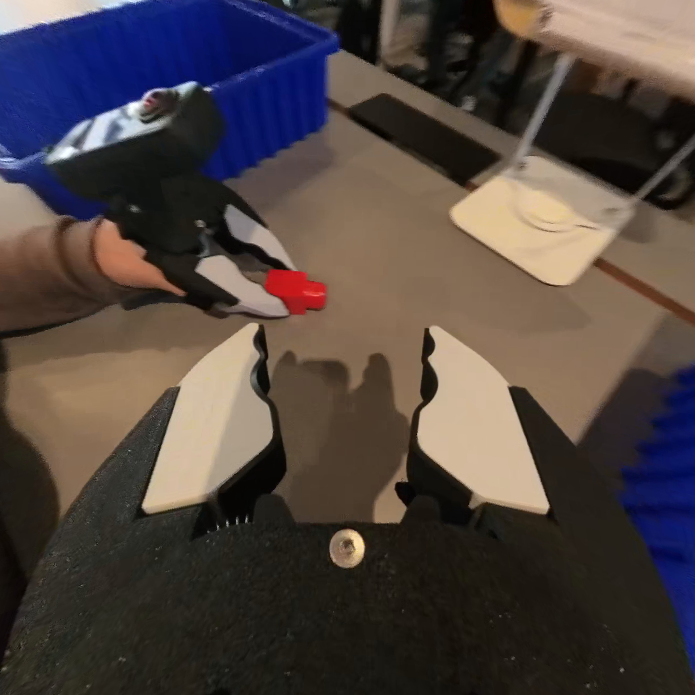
- Which one is closer to the lens, the surface at x=186, y=413 or the surface at x=348, y=566, in this image?
= surface at x=348, y=566
- How much farther from the camera is the surface at x=630, y=421 than the surface at x=124, y=257? Measure in inches. Leave out the unit.
= 1.4
- Less than 7.3 inches from the camera: is that where the surface at x=665, y=269 is? Yes or no?
= No
- Find the depth of the surface at x=344, y=194. Measure in inches. Leave out the unit.
= 15.5
- From this vantage point, how far off is the surface at x=290, y=401? Measure in inches. Leave out the unit.
= 10.3
- What distance separates the surface at x=348, y=566 from the surface at x=344, y=194? Measure in inches. Leave out the unit.
= 16.6
- distance the surface at x=124, y=257 and the surface at x=186, y=413
Measure in inches. Leave out the unit.
= 8.6
